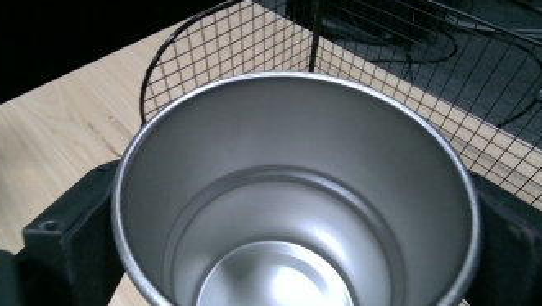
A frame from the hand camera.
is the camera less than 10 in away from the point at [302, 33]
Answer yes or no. no
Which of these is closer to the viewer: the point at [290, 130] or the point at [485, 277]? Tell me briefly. The point at [485, 277] is closer to the camera.
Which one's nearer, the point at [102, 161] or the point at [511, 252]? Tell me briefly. The point at [511, 252] is nearer the lens.
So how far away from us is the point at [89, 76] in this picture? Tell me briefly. Approximately 18.3 in.
